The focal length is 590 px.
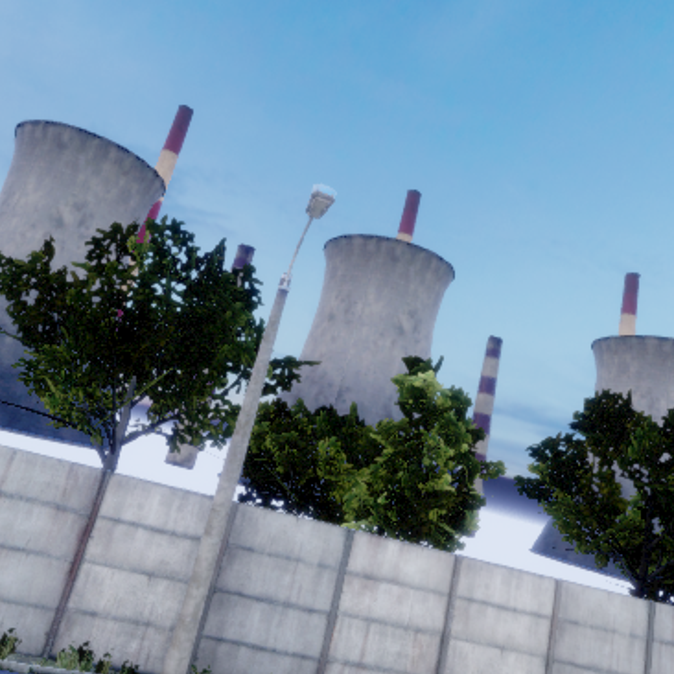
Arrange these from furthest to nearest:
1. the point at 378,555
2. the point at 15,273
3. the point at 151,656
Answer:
the point at 15,273 > the point at 378,555 > the point at 151,656

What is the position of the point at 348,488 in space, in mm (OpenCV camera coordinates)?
(351, 4436, 17925)

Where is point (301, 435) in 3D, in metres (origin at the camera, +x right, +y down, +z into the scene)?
(-1.17, 3.14, 19.53)

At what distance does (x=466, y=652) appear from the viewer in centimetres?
1501

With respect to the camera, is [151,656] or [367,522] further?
[367,522]

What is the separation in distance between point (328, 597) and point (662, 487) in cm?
1178

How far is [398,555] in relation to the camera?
14.9 meters

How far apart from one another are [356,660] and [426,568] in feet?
8.51

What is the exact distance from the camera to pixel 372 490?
19.3 m

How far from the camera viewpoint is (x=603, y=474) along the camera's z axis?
2091cm

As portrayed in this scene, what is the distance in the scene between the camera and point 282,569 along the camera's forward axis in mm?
14116

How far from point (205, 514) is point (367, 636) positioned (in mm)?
4761

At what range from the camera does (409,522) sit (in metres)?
15.7

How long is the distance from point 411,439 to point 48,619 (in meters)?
10.0

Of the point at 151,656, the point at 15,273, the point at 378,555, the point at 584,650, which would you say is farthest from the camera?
the point at 15,273

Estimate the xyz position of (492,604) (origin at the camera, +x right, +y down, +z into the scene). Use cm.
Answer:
(388, 662, 1536)

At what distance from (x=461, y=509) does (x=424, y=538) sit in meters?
1.28

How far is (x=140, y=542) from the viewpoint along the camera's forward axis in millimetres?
13353

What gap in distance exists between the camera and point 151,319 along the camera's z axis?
1414cm

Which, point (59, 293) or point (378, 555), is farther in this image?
point (59, 293)

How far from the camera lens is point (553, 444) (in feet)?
71.6

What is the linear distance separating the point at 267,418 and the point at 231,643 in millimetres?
7661

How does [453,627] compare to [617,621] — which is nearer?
[453,627]
